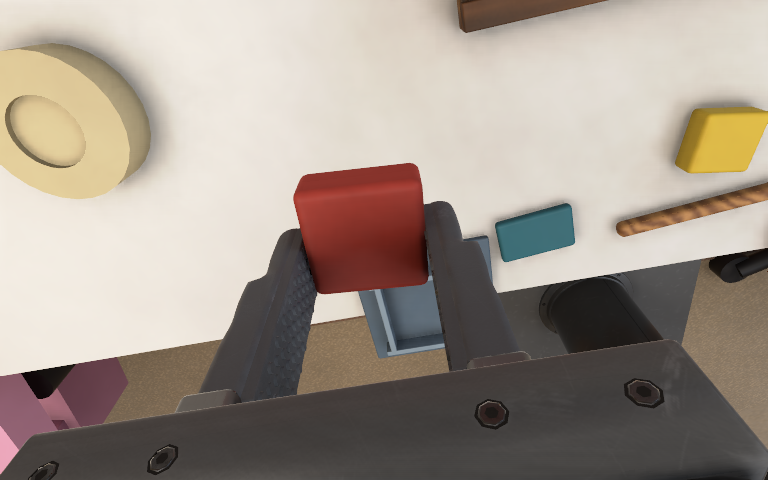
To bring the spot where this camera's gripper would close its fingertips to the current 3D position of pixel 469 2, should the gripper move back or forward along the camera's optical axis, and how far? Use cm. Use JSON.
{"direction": "forward", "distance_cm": 7.0}

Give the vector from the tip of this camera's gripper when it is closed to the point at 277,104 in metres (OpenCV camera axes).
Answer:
(-0.064, -0.087, 0.116)

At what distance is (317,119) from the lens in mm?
276

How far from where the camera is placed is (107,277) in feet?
1.119

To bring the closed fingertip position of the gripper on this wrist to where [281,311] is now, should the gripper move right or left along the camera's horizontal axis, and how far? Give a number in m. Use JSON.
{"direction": "left", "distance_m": 0.022}

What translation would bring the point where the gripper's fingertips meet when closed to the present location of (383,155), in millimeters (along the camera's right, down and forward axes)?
(5, -58, 135)

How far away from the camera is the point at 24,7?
0.792ft

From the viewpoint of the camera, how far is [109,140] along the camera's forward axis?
252 millimetres

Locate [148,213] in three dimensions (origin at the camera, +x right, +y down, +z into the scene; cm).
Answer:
(-17.5, -2.0, 31.1)

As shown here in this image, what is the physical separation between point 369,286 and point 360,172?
0.127ft

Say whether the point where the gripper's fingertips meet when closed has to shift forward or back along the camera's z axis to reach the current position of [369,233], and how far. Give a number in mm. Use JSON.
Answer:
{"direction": "back", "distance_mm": 22}

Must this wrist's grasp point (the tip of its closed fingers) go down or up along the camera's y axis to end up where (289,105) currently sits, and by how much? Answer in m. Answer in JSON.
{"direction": "up", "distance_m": 0.087}

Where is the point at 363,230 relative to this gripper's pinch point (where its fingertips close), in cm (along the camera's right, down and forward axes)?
(-0.1, -0.2, -2.3)

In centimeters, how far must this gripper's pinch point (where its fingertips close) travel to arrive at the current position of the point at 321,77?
15.2

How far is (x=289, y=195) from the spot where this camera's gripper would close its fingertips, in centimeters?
16.6

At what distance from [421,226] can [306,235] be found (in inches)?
1.44

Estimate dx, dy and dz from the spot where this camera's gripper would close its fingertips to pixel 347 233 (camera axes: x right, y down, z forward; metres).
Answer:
(-0.006, -0.001, -0.022)

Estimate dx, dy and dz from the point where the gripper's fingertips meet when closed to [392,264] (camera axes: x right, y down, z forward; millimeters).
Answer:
(8, 9, -16)

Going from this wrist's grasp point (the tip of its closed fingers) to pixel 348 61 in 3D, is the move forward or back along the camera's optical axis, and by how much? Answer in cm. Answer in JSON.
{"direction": "forward", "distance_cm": 10.3}

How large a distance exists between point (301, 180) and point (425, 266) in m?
0.050
